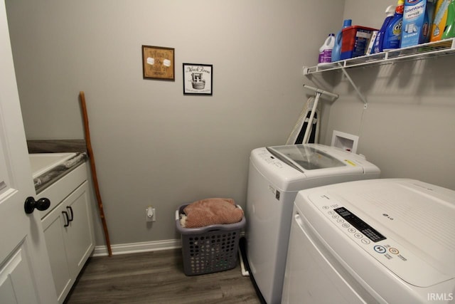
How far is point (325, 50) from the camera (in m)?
1.613
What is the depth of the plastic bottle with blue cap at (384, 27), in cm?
117.5
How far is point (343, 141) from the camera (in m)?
1.757
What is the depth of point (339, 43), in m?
1.476
